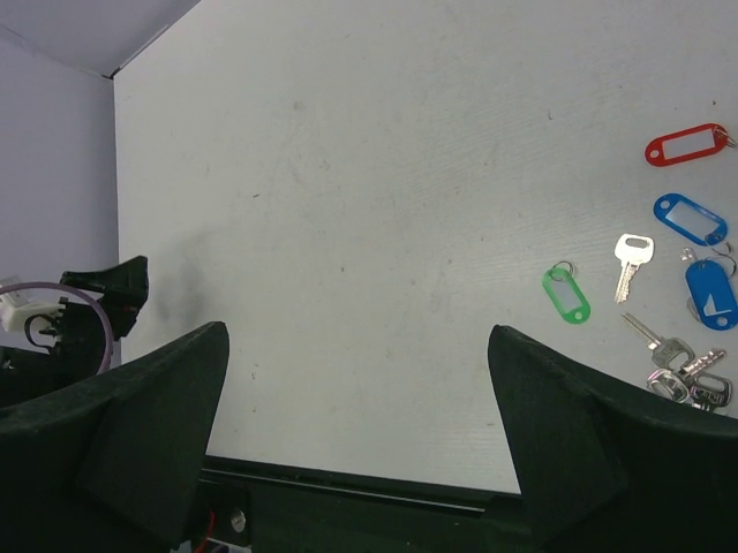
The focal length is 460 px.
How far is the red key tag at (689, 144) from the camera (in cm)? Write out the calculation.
True span ≈ 2.1 cm
Edges: (685, 130), (693, 158)
Span in pixels = √((693 - 685)² + (158 - 130)²) = 29 px
Distance = focal length × true span / span in pixels = 460 × 2.1 / 29 = 33.3 cm
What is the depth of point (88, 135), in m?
0.868
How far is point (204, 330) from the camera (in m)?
0.133
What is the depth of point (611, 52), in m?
0.354
